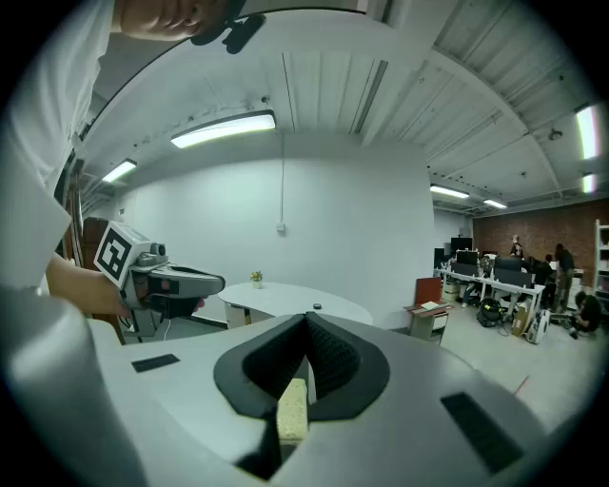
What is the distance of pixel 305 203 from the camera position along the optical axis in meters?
1.54

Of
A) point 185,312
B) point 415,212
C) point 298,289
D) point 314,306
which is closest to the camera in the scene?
point 185,312

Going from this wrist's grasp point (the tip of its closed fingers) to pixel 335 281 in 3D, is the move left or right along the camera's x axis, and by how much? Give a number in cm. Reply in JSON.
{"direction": "right", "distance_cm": 32.2}

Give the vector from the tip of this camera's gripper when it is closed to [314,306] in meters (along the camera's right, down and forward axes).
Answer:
(0.054, 0.336, 0.722)

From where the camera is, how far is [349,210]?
151.3 centimetres

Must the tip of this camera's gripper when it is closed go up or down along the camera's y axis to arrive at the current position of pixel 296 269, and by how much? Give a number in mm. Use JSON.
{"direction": "down", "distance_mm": 245}

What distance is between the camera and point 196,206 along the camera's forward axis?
1.61m

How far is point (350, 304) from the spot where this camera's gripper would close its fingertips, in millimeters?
894

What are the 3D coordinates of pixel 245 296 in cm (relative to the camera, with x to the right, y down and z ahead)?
(-45.7, 39.9, 98.6)

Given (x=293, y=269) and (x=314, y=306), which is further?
(x=293, y=269)

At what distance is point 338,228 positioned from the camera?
1525 millimetres

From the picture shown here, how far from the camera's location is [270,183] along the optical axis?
1.56 metres

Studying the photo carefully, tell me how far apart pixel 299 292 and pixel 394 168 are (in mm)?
1741

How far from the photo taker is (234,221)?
5.217 feet

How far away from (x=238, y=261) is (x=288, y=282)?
2.117ft

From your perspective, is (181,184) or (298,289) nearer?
(298,289)

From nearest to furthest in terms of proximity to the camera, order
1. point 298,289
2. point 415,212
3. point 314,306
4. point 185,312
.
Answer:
point 185,312
point 314,306
point 298,289
point 415,212

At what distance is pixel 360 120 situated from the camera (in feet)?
4.26

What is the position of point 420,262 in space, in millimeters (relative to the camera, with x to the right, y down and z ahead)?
(1355, 244, 1457)

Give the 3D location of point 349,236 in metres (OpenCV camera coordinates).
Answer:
(0.464, -0.067, 1.517)

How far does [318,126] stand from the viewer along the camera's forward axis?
144.7 centimetres

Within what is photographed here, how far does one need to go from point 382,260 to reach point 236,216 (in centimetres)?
174.2

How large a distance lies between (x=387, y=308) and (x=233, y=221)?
6.896 feet

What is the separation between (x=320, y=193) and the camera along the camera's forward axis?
60.21 inches

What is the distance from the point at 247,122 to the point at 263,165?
0.60m

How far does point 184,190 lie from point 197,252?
91.7 cm
